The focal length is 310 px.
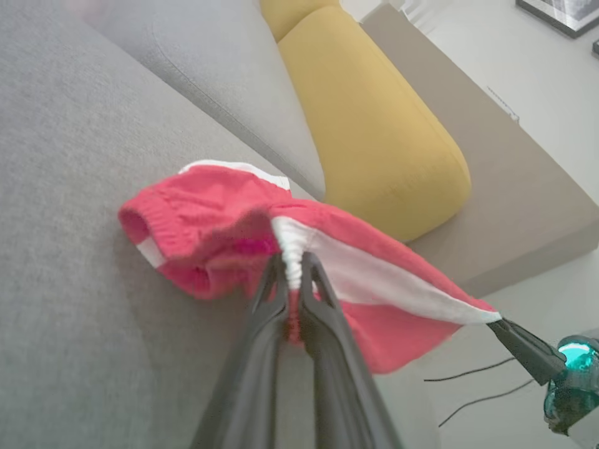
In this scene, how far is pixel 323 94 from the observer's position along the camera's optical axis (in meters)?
1.13

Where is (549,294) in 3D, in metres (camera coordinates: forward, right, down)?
(0.952, 0.792, 0.223)

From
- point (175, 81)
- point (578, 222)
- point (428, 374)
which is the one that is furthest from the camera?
point (428, 374)

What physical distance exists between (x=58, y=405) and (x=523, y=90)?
1692 millimetres

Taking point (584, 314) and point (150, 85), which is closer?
point (150, 85)

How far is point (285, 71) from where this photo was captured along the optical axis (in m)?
1.12

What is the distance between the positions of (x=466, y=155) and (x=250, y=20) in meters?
0.84

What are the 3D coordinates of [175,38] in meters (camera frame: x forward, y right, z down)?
(0.523, -0.213, -0.317)

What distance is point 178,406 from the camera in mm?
169

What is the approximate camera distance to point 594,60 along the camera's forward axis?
116.9 cm

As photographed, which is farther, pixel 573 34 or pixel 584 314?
pixel 573 34

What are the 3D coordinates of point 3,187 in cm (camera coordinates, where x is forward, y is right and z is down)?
(14.8, -15.1, -1.9)

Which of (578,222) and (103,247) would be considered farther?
(578,222)

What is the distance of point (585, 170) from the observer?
1.04 meters

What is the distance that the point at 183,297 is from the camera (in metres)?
0.20

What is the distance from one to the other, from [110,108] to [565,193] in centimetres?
104.0

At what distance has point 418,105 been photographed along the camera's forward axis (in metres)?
0.92

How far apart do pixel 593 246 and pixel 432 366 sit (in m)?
0.63

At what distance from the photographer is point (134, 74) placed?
305mm

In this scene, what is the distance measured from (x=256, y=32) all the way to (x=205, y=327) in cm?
106.8

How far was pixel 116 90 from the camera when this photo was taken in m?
0.26

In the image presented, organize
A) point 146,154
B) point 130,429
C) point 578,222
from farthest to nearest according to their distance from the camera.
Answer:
point 578,222, point 146,154, point 130,429

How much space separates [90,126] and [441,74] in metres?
1.36
